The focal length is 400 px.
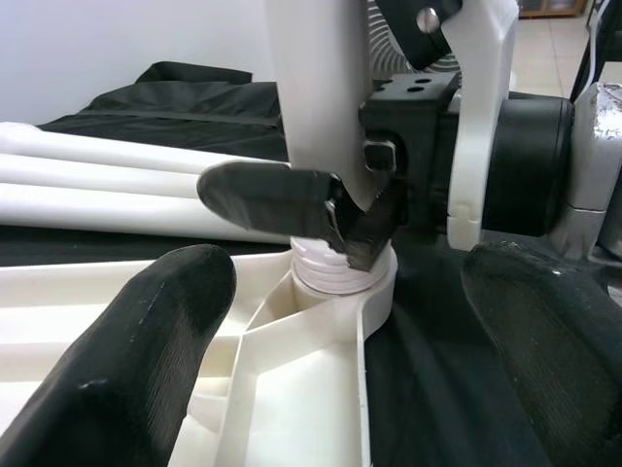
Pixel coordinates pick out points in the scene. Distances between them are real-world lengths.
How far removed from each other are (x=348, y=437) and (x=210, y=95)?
0.482m

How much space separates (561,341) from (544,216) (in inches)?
2.86

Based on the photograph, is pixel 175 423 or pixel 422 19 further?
pixel 422 19

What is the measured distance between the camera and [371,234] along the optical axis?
0.425ft

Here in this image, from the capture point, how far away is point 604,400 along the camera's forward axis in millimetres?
57

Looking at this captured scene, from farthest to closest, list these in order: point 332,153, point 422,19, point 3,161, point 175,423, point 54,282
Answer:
point 3,161 → point 54,282 → point 332,153 → point 422,19 → point 175,423

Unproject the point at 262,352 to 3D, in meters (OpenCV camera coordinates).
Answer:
(-0.025, 0.059, 0.192)

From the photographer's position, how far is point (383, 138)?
0.138m

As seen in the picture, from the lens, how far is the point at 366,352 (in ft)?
0.673

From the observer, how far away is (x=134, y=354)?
0.058 meters

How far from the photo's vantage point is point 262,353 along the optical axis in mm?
192

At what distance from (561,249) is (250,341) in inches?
5.34

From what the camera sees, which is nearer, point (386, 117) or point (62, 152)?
point (386, 117)

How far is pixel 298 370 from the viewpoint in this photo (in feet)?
0.628

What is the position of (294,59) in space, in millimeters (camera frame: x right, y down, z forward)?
(-7, -59, 137)

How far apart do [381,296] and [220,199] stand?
10.1cm

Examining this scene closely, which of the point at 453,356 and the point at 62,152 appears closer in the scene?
the point at 453,356

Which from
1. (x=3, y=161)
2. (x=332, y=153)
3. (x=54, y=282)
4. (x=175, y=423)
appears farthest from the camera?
(x=3, y=161)

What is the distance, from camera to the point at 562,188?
0.125m

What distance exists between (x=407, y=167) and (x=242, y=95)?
42.6 cm

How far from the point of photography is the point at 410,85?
136 millimetres

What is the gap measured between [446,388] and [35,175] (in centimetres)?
35.7

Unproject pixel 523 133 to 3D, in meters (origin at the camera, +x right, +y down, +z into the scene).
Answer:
(0.065, -0.030, 0.122)
